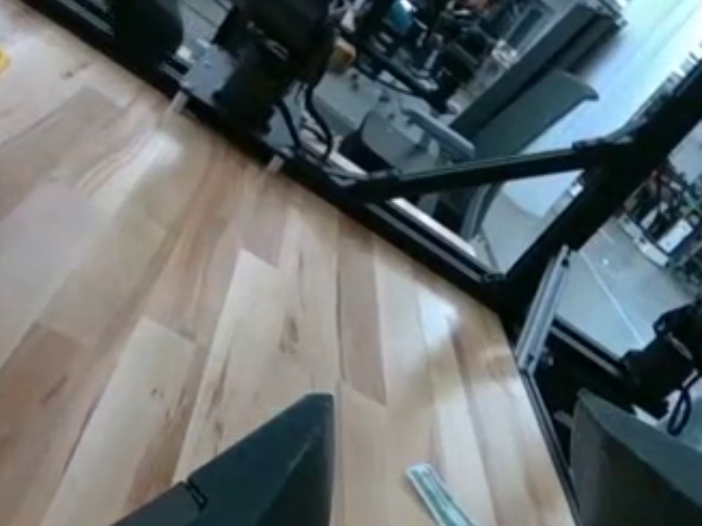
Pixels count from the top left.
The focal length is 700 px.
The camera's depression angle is 21 deg.
